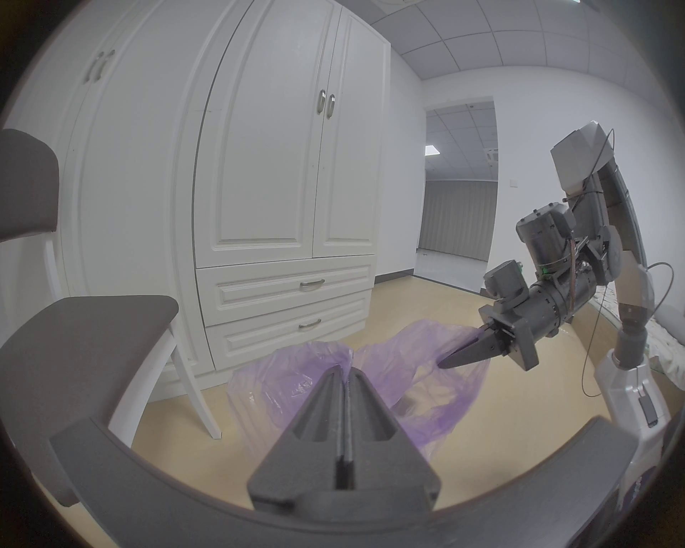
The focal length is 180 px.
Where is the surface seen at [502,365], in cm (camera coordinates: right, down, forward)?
(82.6, 46.9, 70.1)

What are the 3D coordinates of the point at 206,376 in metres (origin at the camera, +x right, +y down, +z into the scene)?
(-0.476, 0.358, 0.506)

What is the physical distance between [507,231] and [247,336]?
237.5 centimetres

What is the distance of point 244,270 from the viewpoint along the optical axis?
0.526 metres

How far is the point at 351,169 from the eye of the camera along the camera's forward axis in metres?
0.710

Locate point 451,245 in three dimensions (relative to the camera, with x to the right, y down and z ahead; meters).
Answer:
(3.659, -0.987, 5.634)

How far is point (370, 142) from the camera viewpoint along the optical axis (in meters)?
0.736

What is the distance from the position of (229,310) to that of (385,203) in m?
1.683

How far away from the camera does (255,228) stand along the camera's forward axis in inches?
20.64

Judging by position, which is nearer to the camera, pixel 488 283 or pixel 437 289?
pixel 488 283

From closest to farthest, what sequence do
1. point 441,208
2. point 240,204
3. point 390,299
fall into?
1. point 240,204
2. point 390,299
3. point 441,208

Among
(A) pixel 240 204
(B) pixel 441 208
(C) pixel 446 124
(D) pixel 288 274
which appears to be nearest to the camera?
(A) pixel 240 204

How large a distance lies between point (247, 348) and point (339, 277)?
466mm

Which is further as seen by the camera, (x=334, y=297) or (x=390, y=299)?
(x=390, y=299)

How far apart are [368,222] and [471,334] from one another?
754mm

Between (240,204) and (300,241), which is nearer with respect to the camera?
(240,204)

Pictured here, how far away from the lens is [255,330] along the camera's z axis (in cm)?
60.2

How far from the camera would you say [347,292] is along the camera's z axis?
868mm

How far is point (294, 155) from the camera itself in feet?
1.761

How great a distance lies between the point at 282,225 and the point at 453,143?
4734 mm

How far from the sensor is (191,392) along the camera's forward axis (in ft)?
0.961

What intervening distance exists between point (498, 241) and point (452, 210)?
466.7cm

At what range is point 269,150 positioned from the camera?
0.478m
